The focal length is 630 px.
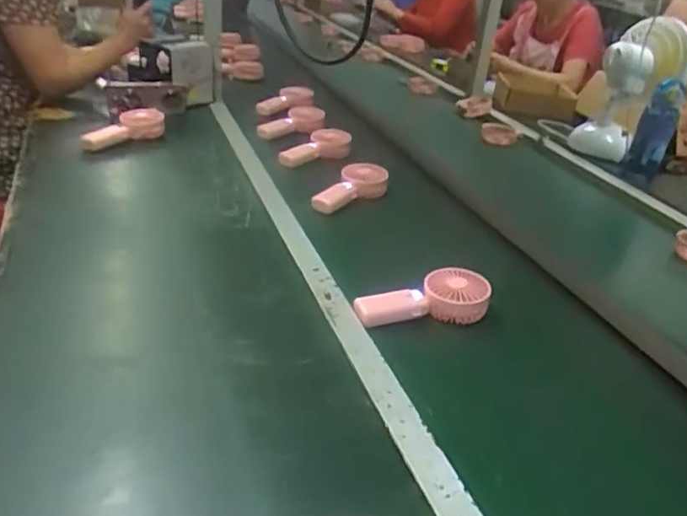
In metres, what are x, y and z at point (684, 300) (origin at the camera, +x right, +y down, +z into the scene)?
(0.603, 0.075, 1.110)

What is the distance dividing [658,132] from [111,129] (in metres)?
1.132

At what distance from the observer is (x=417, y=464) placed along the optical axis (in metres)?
0.592

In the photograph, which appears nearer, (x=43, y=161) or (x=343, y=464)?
(x=343, y=464)

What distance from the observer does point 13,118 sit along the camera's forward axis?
1.439 m

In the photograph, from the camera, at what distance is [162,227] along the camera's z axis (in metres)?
0.997

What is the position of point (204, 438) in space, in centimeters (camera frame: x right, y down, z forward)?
(-13.7, 17.7, 62.3)

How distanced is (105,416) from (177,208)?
18.94 inches

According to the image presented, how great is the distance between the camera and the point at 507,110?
1739mm

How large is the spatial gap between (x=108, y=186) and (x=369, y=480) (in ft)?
2.406

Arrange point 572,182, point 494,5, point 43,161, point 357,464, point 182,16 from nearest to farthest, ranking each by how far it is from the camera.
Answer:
point 357,464, point 43,161, point 572,182, point 494,5, point 182,16

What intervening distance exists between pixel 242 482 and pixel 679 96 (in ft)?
3.772

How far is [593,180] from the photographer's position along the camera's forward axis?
134.8 centimetres

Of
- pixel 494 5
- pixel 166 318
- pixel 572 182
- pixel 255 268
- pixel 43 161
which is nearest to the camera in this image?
pixel 166 318

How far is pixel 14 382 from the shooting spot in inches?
25.49

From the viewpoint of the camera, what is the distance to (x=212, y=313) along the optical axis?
0.754 meters

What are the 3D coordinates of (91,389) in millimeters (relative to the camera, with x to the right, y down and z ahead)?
(-257, 134, 644)

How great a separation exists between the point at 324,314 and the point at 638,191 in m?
0.818

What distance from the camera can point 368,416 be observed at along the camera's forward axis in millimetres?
635

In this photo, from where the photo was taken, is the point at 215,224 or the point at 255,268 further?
the point at 215,224

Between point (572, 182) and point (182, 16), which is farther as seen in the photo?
point (182, 16)

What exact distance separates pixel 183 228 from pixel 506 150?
829 millimetres

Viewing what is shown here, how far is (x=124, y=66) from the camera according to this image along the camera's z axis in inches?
60.42
